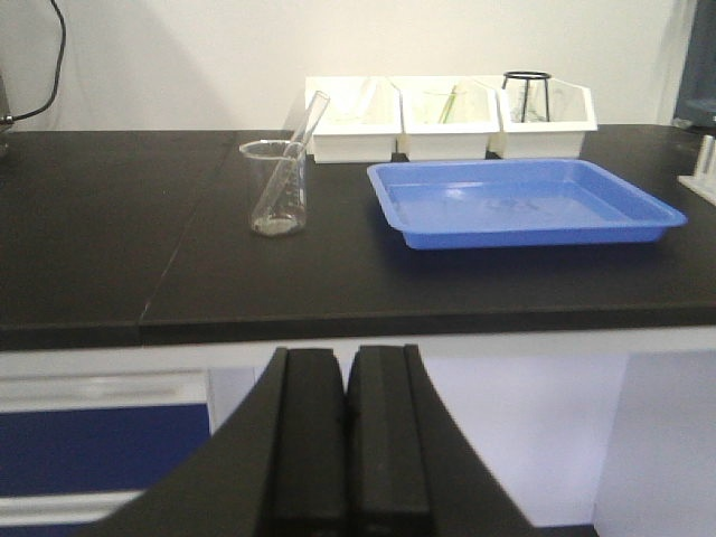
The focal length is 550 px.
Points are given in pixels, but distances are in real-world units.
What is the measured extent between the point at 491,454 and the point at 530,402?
0.440 feet

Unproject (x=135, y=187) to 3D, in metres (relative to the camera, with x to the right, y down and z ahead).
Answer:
(-0.302, -0.083, 0.801)

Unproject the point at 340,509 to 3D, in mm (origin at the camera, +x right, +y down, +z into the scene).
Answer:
(-1, 37, 76)

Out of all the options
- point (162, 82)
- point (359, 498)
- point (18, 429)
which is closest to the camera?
point (359, 498)

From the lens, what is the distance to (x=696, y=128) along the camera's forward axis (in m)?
1.106

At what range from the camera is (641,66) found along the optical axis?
44.72 inches

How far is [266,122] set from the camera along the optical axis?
114.3 cm

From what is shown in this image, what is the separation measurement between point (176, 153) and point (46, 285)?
0.481 metres

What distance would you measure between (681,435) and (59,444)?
33.12 inches

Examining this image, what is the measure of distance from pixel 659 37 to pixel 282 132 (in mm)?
782

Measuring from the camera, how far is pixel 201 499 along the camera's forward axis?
0.070m

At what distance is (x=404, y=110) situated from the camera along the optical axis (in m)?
0.885

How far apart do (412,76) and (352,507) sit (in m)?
1.118

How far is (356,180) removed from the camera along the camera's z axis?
828mm

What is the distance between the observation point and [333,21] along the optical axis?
1071 millimetres

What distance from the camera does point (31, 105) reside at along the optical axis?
3.578 ft

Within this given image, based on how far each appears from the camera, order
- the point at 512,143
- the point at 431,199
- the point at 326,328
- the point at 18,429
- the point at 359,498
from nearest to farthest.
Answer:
the point at 359,498
the point at 326,328
the point at 18,429
the point at 431,199
the point at 512,143

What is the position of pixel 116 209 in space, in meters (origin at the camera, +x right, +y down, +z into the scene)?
(-0.295, -0.046, 0.718)

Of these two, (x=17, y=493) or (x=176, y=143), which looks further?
(x=176, y=143)

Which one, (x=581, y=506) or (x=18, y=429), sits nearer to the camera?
(x=18, y=429)

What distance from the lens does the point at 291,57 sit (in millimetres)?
1094

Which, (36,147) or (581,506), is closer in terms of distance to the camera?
(36,147)

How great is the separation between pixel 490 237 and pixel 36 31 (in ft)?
3.123
